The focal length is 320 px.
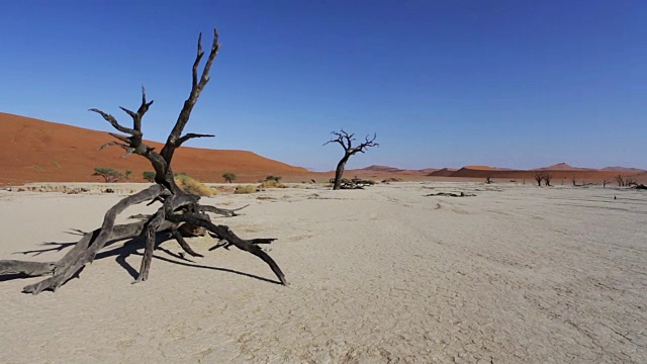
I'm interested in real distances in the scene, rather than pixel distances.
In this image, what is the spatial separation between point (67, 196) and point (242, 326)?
1277cm

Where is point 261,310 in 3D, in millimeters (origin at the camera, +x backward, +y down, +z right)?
(-2822, 1151, -555)

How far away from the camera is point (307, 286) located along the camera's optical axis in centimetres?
344

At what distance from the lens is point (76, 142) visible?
51438 mm

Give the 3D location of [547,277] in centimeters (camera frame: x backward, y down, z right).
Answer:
(-364, 110, 258)

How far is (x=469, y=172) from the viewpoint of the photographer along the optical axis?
222ft

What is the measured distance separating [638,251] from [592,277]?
6.41 feet

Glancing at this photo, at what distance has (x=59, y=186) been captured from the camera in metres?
17.3

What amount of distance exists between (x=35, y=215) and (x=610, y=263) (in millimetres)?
11369

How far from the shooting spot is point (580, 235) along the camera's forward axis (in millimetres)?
5891

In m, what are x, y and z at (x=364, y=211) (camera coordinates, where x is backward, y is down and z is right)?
(-9.06, 0.86, 1.17)

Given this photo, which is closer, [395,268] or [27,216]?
[395,268]

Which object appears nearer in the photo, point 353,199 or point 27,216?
point 27,216

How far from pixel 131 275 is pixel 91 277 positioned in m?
0.41

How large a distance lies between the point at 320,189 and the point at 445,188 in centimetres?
874

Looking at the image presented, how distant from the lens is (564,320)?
2.60 meters

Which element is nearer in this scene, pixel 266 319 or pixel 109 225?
pixel 266 319

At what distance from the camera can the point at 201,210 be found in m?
5.05

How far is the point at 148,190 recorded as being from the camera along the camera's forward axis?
4105mm

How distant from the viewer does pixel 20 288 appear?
3199mm

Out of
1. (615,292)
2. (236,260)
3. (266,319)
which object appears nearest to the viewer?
(266,319)

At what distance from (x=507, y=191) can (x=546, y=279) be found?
53.9 ft

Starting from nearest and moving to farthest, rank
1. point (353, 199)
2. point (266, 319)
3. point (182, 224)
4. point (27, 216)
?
point (266, 319), point (182, 224), point (27, 216), point (353, 199)
